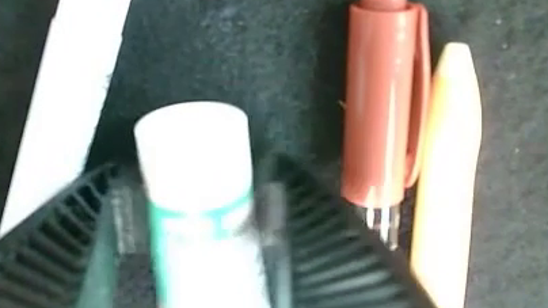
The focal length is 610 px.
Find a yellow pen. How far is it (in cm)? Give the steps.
Pixel: (446, 172)
Opposite edges: (417, 183), (474, 189)
Size in pixels = √((474 − 417)² + (189 − 183)²) = 57 px
Real size ≈ 1.2 cm
Distance = focal length × real size / size in pixels = 610 × 1.2 / 57 = 12.8 cm
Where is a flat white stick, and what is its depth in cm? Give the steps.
Pixel: (71, 78)
Opposite edges: (36, 82), (104, 100)
Size in pixels = √((104 − 36)² + (100 − 82)²) = 70 px
Real size ≈ 1.3 cm
Distance = focal length × real size / size in pixels = 610 × 1.3 / 70 = 11.3 cm
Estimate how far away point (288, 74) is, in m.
0.125
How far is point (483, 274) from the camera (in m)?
0.148
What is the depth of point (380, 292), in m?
0.089
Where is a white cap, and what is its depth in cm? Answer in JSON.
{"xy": [195, 159], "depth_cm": 11.0}
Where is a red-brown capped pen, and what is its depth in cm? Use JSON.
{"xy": [381, 99], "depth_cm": 11.8}
